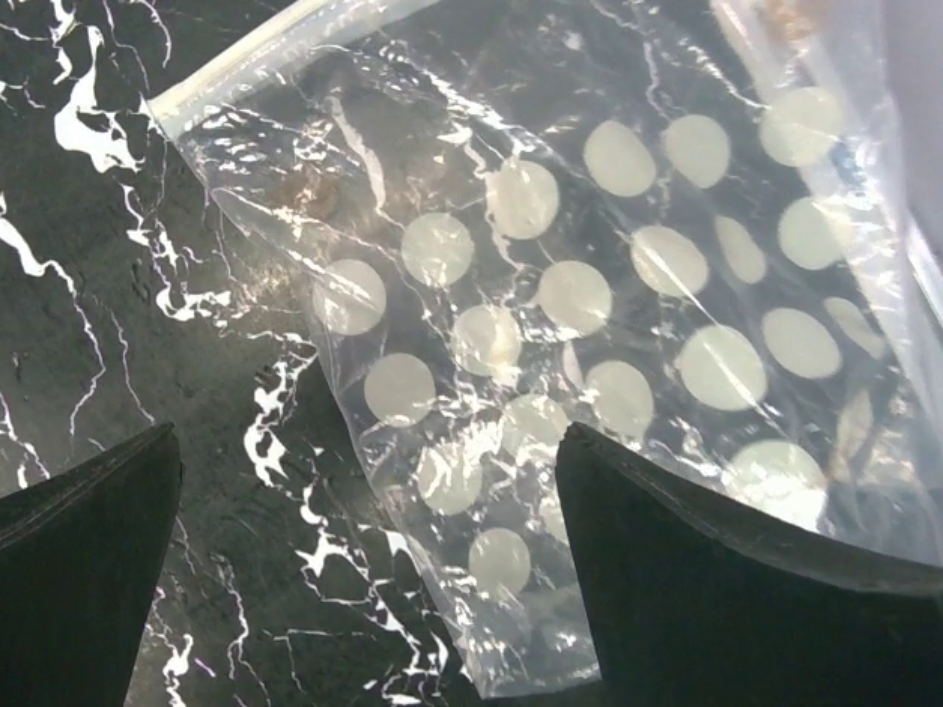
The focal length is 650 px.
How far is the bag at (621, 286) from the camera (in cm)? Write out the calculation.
Physical size ≈ 24.3 cm
Endpoints: (326, 370), (903, 208)
Size in the image = √((903 − 326)² + (370 − 208)²) = 599 px
Distance = focal length × physical size / size in the image = 650 × 24.3 / 599 = 26.4 cm
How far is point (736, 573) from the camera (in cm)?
7.6
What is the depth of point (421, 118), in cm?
26.0
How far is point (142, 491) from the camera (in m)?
0.122
